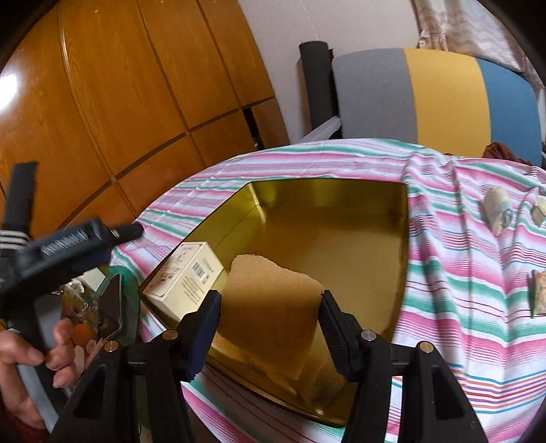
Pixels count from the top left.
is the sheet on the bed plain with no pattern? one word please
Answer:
no
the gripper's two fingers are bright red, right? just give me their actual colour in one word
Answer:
black
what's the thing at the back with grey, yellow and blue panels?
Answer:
it's the padded headboard of the bed.
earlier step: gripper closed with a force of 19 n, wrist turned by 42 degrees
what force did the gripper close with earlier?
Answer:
19 n
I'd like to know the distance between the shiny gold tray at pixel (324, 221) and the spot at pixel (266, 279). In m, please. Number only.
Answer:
0.209
